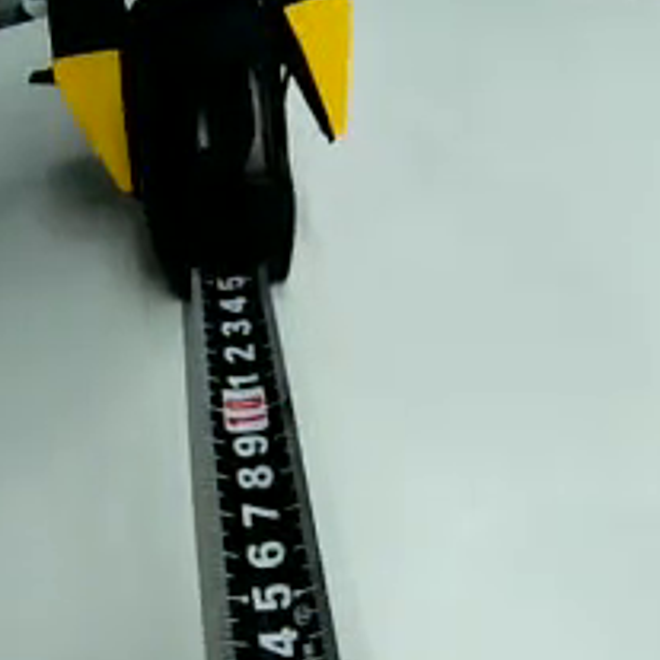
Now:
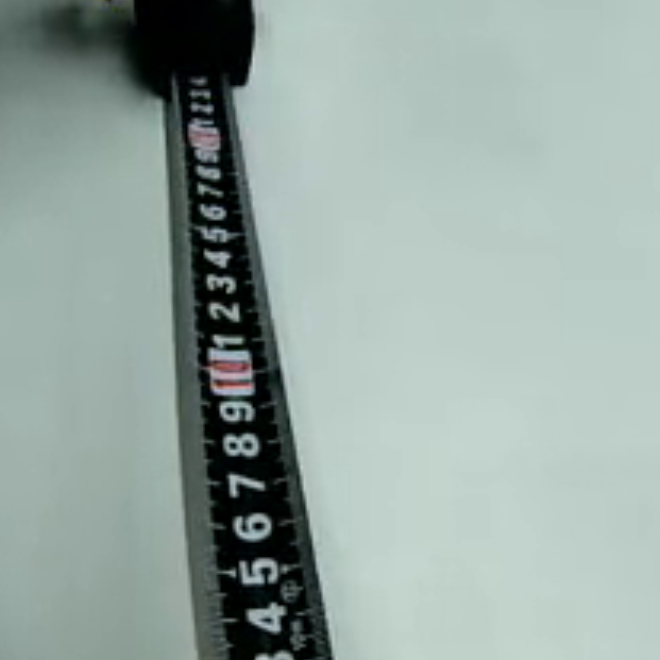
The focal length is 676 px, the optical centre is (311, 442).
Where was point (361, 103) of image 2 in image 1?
[427, 297]
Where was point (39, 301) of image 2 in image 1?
[44, 595]
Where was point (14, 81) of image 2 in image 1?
[8, 255]
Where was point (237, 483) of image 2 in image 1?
moved
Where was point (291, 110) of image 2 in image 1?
[343, 310]
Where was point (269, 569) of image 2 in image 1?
moved
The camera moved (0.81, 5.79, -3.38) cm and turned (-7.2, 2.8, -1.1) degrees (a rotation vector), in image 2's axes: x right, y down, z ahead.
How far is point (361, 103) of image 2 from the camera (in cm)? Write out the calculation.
In image 1: (427, 297)
Lens distortion: too large to triangulate
Depth by eye ≈ 22.9 cm
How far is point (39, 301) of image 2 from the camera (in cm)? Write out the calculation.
In image 1: (44, 595)
Lens distortion: too large to triangulate
Depth by eye ≈ 18.4 cm
